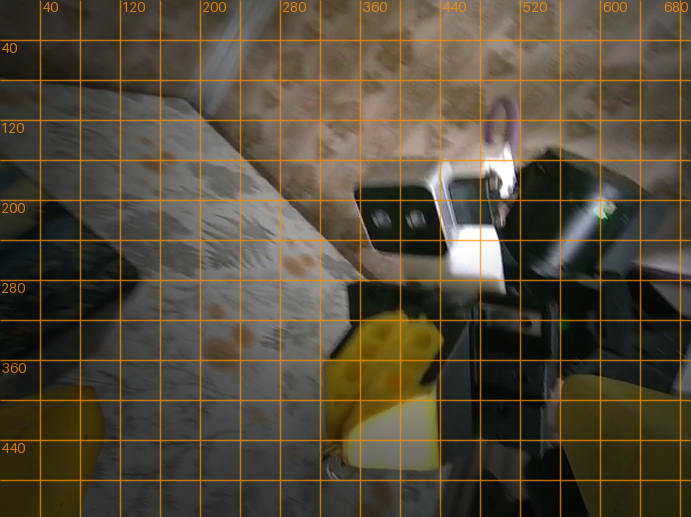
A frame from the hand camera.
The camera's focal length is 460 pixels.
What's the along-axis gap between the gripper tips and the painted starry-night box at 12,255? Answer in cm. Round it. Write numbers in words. Eighteen centimetres
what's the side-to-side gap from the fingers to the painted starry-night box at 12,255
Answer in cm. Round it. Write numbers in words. Left by twenty centimetres
